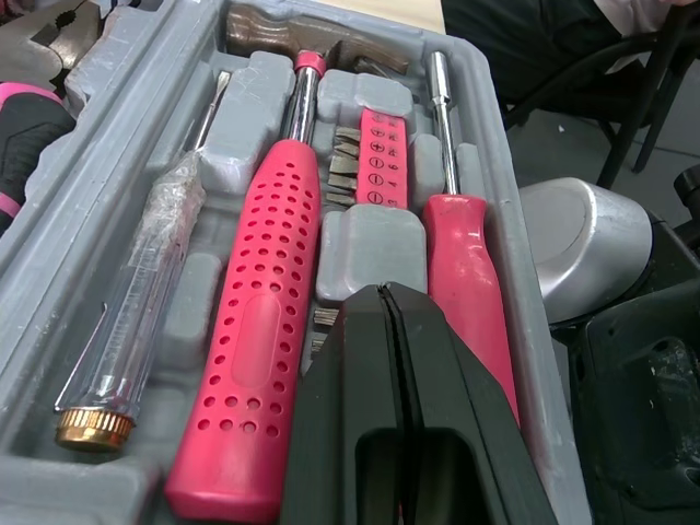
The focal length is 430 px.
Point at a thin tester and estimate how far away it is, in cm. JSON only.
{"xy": [137, 296], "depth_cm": 9.6}
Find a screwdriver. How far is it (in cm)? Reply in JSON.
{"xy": [465, 275], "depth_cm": 11.2}
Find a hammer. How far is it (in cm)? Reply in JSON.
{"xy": [264, 329], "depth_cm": 9.1}
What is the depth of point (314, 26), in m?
0.172
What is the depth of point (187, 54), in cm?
14.0
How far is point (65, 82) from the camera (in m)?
0.126
